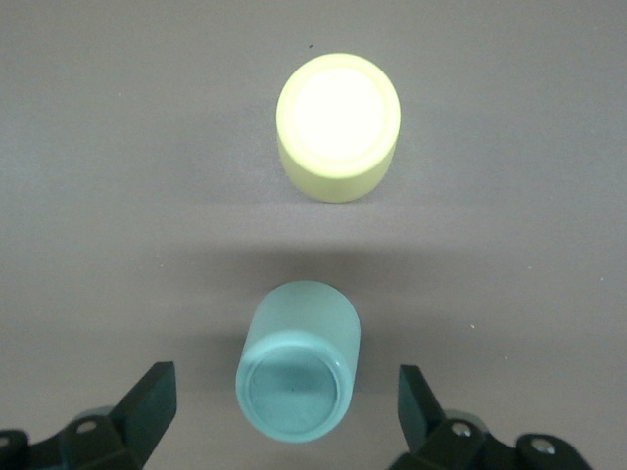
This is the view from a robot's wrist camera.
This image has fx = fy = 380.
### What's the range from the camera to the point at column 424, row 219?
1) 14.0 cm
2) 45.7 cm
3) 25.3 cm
3

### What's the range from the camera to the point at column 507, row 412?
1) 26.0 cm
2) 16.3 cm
1

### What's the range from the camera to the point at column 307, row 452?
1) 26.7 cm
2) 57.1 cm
1

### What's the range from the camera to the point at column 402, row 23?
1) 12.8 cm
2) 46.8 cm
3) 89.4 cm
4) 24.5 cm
4

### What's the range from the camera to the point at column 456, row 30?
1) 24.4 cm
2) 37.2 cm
1

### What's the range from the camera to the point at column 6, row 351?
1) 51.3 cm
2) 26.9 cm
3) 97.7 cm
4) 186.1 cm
2

